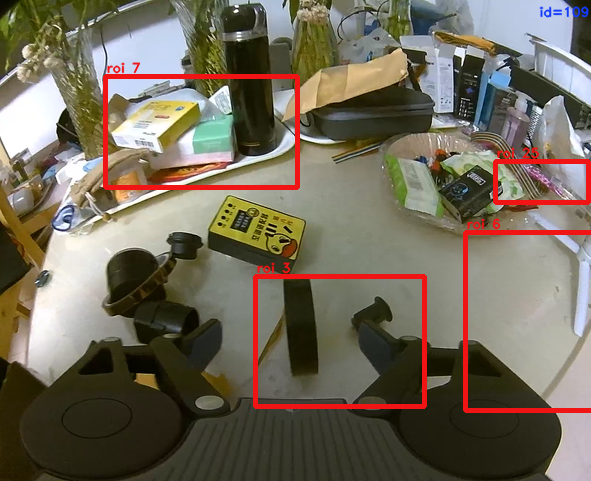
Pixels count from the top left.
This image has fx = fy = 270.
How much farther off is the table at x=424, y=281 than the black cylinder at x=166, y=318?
about 5.2 centimeters
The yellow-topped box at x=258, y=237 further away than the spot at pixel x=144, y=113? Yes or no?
no
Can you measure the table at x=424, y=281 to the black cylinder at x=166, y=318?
about 24.1 centimeters
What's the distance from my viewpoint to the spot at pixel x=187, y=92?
about 40.5 centimeters
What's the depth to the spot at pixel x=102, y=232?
about 33.5 centimeters
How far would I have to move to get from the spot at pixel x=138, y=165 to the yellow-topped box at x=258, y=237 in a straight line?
about 23.1 centimeters
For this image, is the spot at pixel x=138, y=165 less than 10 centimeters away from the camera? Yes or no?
no
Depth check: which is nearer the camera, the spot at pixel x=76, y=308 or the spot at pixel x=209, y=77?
the spot at pixel x=76, y=308
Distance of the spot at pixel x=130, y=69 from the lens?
about 69.0 centimeters
